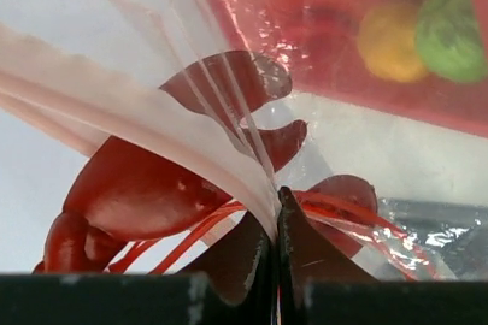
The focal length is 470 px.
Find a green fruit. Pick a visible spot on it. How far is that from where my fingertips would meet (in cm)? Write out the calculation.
Where the fingertips would meet: at (272, 189), depth ≈ 14.9 cm
Green fruit: at (447, 40), depth ≈ 30.4 cm
Ahead = object depth - fingertip depth = 30.4 - 14.9 = 15.5 cm
Right of the fingertips ≈ 11.3 cm
Down from the fingertips ≈ -7.9 cm
Total distance = sqrt(ahead^2 + right^2 + down^2) = sqrt(15.5^2 + 11.3^2 + (-7.9)^2) = 20.7 cm
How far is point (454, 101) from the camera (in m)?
0.317
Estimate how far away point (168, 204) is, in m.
0.146
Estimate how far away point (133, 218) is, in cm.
14.5
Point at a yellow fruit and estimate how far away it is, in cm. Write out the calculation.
Position in the image: (388, 25)
Edges: (382, 4), (396, 80)
Size in pixels = sqrt((396 - 382)^2 + (80 - 4)^2) = 77 px
True size ≈ 5.3 cm
Depth = focal length * true size / size in pixels = 470 * 5.3 / 77 = 32.4 cm
